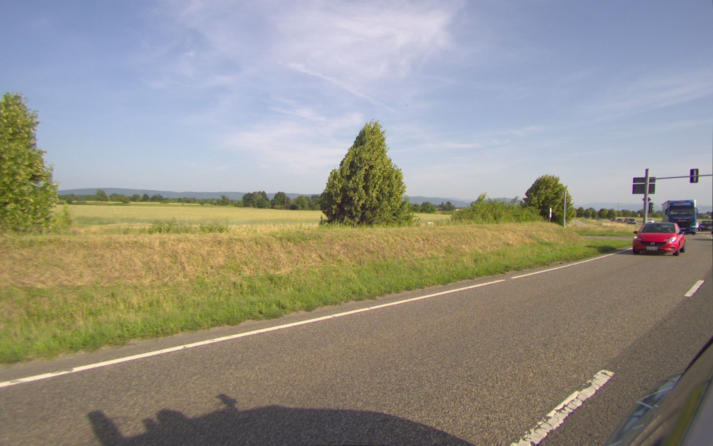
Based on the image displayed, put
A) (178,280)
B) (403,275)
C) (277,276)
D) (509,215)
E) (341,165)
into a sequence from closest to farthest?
(178,280) → (277,276) → (403,275) → (341,165) → (509,215)

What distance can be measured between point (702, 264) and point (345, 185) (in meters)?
13.9

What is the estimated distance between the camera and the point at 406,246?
36.6 feet

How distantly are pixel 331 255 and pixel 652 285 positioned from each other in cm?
752

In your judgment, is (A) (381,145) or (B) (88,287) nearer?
(B) (88,287)

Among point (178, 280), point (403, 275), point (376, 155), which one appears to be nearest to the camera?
point (178, 280)

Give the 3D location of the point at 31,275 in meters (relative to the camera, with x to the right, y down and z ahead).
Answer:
(-4.81, 0.81, 5.54)

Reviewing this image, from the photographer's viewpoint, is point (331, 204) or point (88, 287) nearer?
point (88, 287)

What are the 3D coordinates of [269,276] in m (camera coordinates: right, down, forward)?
(-1.67, 1.13, 7.50)

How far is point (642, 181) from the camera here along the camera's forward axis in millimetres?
41488

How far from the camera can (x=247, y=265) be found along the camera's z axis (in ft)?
25.1

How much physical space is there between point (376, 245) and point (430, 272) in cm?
189

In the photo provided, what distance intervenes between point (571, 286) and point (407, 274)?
371 centimetres

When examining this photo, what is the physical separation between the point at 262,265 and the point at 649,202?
157 ft

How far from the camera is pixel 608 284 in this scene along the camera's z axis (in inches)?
339

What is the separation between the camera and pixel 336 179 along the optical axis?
61.9ft

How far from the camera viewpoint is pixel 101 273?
608cm

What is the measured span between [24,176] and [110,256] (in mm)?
3696

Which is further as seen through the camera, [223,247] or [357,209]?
[357,209]

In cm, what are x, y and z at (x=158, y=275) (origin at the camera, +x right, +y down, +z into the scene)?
(-344, 98, 656)

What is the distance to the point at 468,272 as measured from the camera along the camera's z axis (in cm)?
991

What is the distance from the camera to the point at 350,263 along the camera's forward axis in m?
9.23

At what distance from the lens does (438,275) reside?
29.7ft
